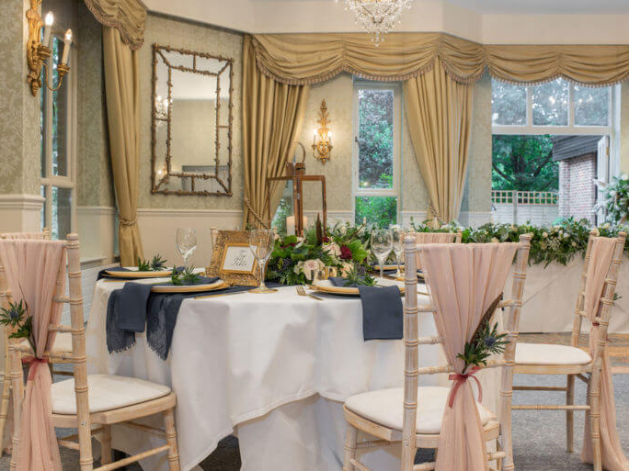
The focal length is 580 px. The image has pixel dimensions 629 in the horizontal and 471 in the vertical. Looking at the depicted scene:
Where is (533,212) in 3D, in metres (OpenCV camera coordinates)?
(3.04, -0.32, 8.11)

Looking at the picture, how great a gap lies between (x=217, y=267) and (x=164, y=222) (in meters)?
3.45

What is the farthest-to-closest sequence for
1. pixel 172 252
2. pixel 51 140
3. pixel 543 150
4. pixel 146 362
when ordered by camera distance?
pixel 543 150 → pixel 172 252 → pixel 51 140 → pixel 146 362

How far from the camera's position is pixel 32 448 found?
1.86 meters

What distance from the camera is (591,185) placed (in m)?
8.43

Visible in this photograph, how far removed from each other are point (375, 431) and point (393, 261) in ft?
6.14

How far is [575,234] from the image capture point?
199 inches

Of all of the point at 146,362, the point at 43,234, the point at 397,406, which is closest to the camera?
the point at 397,406

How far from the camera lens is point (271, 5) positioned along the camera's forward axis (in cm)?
644

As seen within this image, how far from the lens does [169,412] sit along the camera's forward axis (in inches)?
78.3

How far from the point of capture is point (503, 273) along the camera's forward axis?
5.59 feet

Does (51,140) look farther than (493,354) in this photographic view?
Yes

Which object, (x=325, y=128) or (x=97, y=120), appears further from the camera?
(x=325, y=128)

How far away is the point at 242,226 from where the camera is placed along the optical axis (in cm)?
624

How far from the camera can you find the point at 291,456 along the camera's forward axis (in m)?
2.05

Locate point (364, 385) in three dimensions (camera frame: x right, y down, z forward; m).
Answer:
(0.17, 0.52, 2.02)

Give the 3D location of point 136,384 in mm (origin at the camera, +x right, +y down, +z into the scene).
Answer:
(-623, 522, 2026)

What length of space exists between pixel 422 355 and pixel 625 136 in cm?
663

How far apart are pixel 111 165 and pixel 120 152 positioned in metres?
0.21

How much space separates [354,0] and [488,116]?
2913 mm

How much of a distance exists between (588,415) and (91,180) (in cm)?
409

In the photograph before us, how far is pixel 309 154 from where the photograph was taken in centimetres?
667

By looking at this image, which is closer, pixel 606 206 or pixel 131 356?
pixel 131 356
